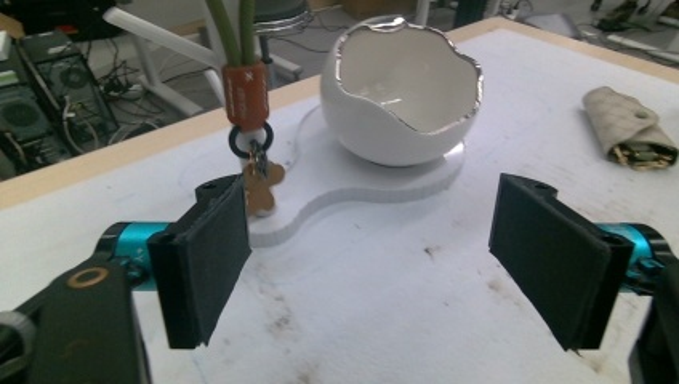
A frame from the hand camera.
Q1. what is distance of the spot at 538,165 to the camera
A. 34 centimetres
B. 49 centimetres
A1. A. 34 centimetres

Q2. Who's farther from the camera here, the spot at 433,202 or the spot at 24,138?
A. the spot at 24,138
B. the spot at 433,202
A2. A. the spot at 24,138

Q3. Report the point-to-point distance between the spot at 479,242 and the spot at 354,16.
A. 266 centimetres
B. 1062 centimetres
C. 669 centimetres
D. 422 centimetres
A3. A. 266 centimetres

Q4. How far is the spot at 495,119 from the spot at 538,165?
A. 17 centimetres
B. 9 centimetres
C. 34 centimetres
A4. B. 9 centimetres

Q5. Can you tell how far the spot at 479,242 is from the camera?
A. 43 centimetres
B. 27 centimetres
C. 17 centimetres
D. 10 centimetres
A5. B. 27 centimetres

